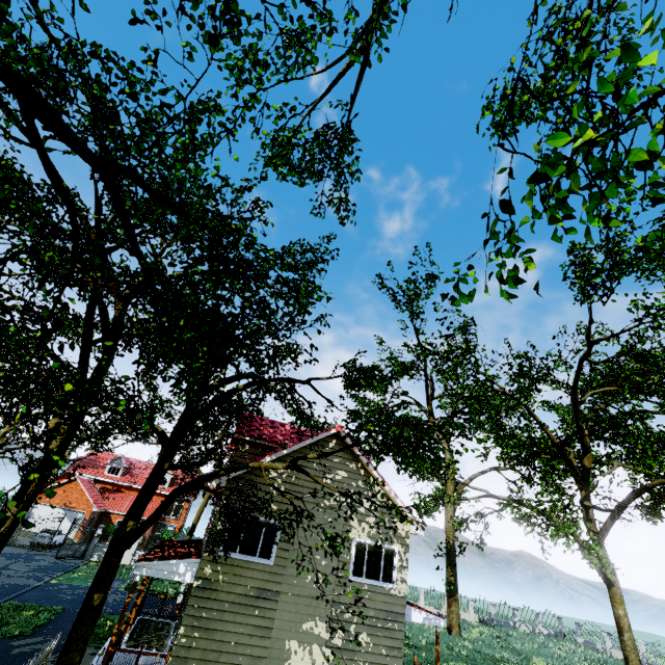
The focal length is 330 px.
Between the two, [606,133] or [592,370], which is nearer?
[606,133]

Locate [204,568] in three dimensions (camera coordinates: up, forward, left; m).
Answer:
(-8.15, 11.46, 4.42)

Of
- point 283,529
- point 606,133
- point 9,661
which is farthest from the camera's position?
point 9,661

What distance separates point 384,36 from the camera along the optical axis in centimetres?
1101

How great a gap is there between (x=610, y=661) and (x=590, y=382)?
28931 millimetres

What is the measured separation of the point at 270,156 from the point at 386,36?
334 inches

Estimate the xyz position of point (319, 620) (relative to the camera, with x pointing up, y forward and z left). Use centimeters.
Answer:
(-1028, 1185, 46)

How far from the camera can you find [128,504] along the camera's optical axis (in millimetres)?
40719

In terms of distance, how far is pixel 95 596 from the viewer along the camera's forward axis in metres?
7.10

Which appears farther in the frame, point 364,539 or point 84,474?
point 84,474

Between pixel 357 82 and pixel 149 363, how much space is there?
18.7 m

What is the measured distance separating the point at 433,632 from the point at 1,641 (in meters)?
28.1

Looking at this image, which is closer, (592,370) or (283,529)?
(283,529)

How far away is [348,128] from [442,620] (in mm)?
25791

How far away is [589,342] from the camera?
679 inches

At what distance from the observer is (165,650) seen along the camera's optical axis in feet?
42.9

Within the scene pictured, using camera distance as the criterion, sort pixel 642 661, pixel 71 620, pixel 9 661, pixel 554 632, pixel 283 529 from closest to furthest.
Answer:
pixel 283 529, pixel 9 661, pixel 71 620, pixel 642 661, pixel 554 632

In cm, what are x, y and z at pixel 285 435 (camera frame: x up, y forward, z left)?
(-464, 1494, 212)

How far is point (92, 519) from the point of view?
37406mm

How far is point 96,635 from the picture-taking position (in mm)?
14102

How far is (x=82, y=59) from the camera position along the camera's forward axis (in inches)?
427

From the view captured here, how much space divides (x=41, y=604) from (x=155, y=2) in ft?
82.0

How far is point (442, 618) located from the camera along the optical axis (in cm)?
1495
